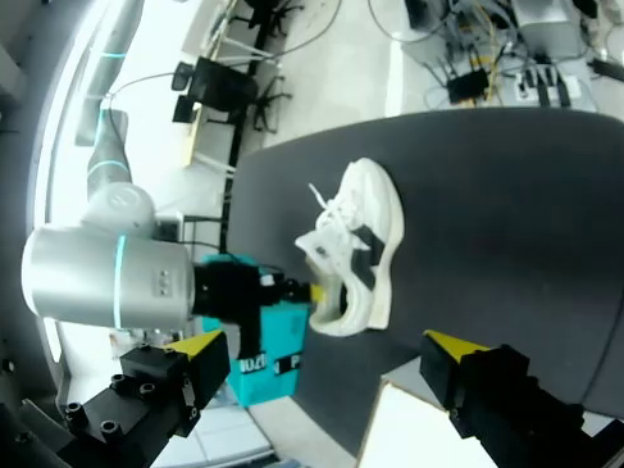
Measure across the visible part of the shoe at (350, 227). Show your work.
True size ≈ 27.9 cm
Edge pixels: (332, 335), (362, 159)
Size in the image = √((362 − 332)² + (335 − 159)²) = 179 px
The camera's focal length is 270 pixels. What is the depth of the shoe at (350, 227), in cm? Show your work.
Depth = focal length × true size ÷ size in the image = 270 × 27.9 ÷ 179 = 42.1 cm
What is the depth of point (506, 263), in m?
0.284
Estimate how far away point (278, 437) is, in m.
2.273
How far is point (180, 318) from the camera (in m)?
0.233
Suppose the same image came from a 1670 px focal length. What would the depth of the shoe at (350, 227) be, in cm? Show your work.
Depth = focal length × true size ÷ size in the image = 1670 × 27.9 ÷ 179 = 260.3 cm
